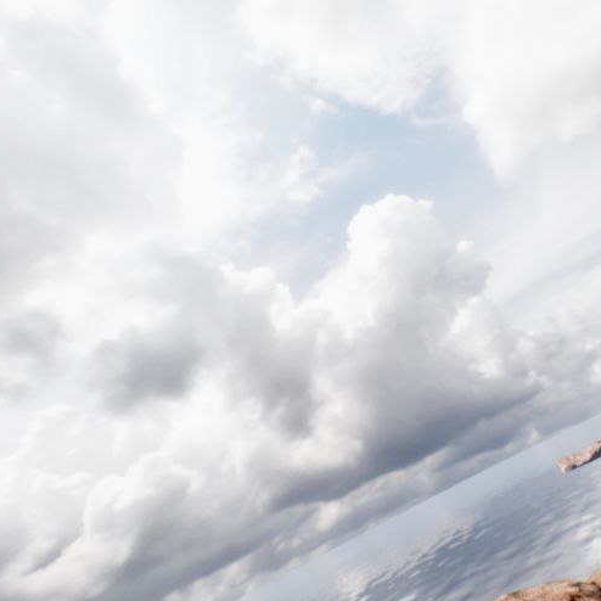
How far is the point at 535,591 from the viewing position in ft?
123

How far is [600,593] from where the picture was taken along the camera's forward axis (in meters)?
34.6

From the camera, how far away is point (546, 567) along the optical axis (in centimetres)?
8001

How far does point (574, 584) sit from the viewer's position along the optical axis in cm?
3685
